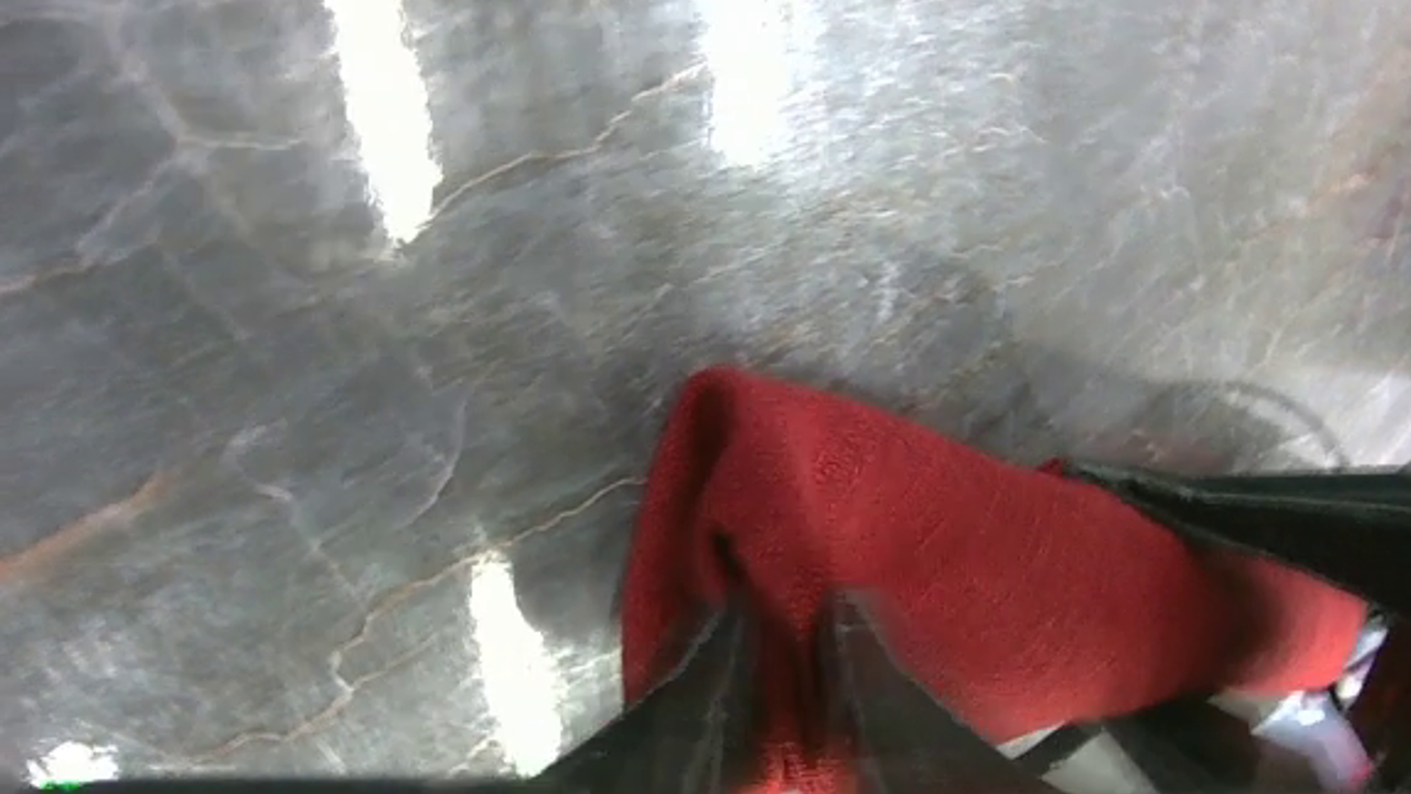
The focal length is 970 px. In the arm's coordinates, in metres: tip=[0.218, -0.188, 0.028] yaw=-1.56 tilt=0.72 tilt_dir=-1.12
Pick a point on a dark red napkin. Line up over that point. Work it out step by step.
Dark red napkin: pixel (1041, 605)
Spot straight below the gripper: (702, 536)
Offset right in the picture ~ 0.045 m
Offset up in the picture ~ -0.014 m
Picture right, in the arm's axes = (cos(yaw), sin(yaw)) = (cos(-1.56), sin(-1.56)) = (0.011, -1.000)
Picture up, in the arm's axes = (-sin(yaw), cos(yaw)) = (1.000, 0.011)
Move = offset right * picture right + offset up * picture up = 0.045 * (0.011, -1.000) + (-0.014) * (1.000, 0.011) = (-0.014, -0.045) m
New position = tip + move = (0.218, -0.188) + (-0.014, -0.045) = (0.204, -0.233) m
Distance to move = sqrt((-0.014)**2 + (-0.045)**2) = 0.047 m
Lined up before moving (within 0.02 m)? 0.047 >= 0.02, so no
